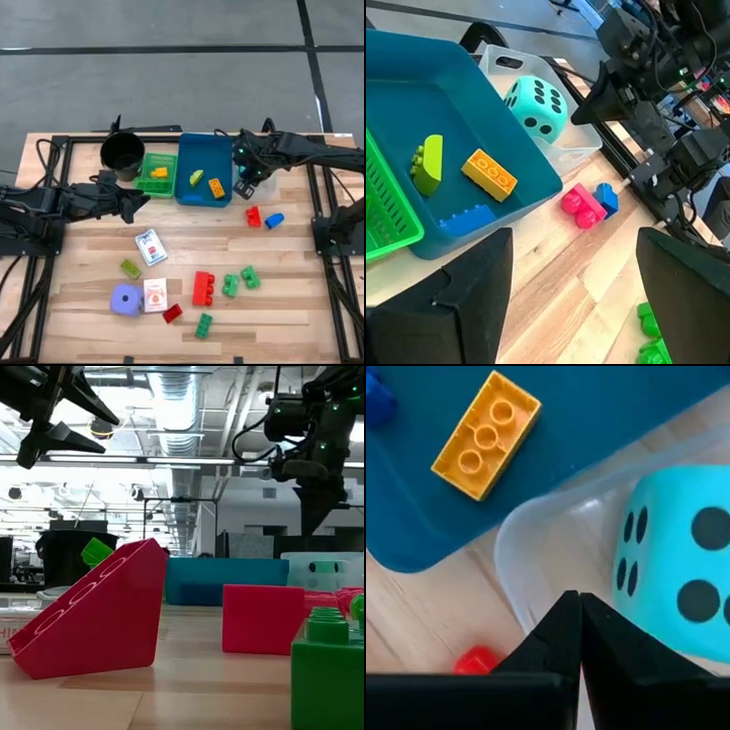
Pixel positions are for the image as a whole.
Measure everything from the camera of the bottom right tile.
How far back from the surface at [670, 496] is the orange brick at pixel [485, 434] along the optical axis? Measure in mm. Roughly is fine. 47 mm
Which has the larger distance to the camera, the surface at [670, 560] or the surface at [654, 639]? The surface at [670, 560]
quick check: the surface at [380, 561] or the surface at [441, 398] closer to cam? The surface at [380, 561]
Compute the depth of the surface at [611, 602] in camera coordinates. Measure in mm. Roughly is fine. 223 mm
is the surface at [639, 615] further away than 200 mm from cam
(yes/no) No
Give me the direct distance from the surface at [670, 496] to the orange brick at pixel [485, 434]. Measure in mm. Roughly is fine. 106 mm
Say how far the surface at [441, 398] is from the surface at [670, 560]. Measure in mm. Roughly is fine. 168 mm
